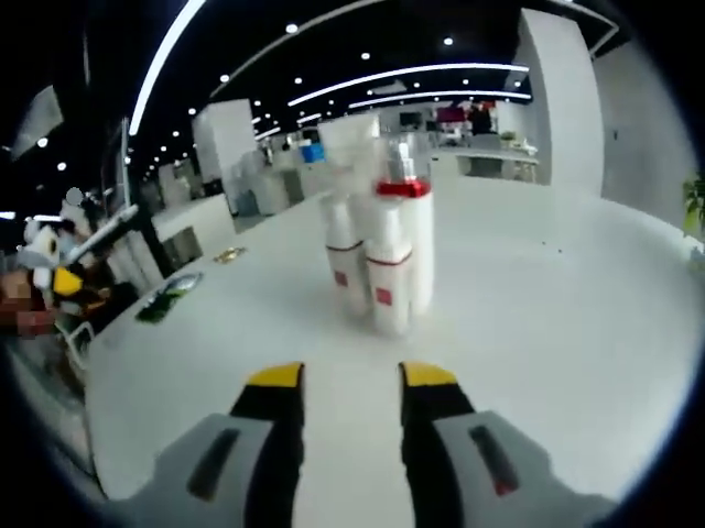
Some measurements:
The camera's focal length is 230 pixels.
- the smaller bottle at pixel (x=388, y=248) grip opening: 0.029 meters
- the smaller bottle at pixel (x=388, y=248) depth from viewpoint: 0.151 meters
